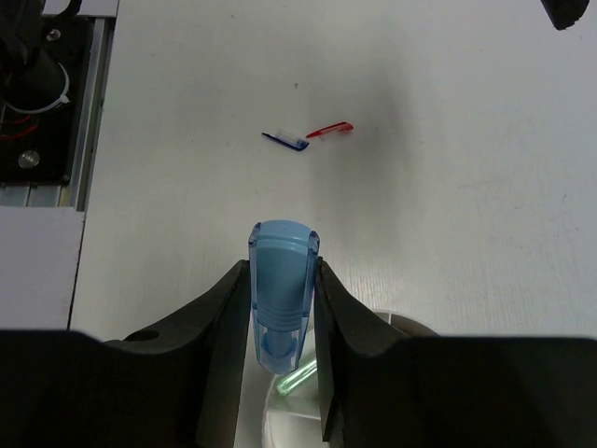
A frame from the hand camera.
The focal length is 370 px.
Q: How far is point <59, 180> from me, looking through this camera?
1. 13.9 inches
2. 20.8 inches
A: 1
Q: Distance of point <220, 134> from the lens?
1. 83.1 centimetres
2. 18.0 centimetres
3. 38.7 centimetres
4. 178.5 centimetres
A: 3
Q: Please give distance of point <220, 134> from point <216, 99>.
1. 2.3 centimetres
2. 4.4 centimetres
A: 2
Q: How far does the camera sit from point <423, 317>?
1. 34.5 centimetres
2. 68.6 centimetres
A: 1
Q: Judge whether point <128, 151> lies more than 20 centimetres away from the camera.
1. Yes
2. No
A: 1
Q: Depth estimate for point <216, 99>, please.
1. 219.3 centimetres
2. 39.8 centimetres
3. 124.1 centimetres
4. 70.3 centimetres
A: 2
